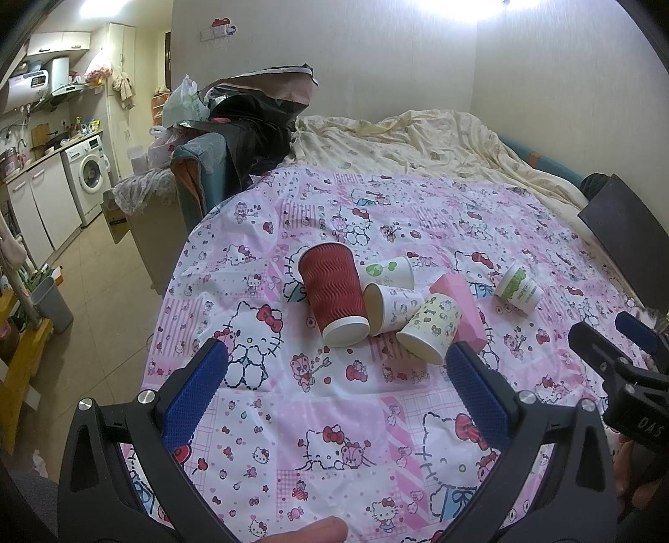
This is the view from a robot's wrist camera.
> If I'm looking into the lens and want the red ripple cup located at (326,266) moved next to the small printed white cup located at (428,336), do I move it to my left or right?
left
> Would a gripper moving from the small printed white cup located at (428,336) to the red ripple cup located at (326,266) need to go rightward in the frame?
no
